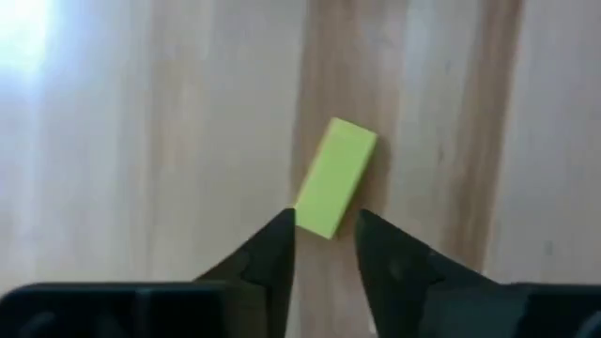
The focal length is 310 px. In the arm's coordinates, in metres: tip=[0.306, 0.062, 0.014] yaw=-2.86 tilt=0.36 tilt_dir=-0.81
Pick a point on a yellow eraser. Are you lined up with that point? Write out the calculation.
Yellow eraser: at (339, 164)
Going straight down, the gripper lands at: (334, 216)
Gap right in the picture ≈ 0.002 m
Gap up in the picture ≈ 0.021 m
Picture right, in the arm's axes = (cos(yaw), sin(yaw)) = (cos(-2.86), sin(-2.86)) = (-0.961, -0.278)
Picture up, in the arm's axes = (-sin(yaw), cos(yaw)) = (0.278, -0.961)
Move = gap right * picture right + gap up * picture up = 0.002 * (-0.961, -0.278) + 0.021 * (0.278, -0.961) = (0.004, -0.021) m
Goal = tip + move = (0.306, 0.062) + (0.004, -0.021) = (0.310, 0.041) m
Distance to move = sqrt(0.004^2 + (-0.021)^2) = 0.021 m
Lined up (within 0.02 m)? 0.021 >= 0.02, so no
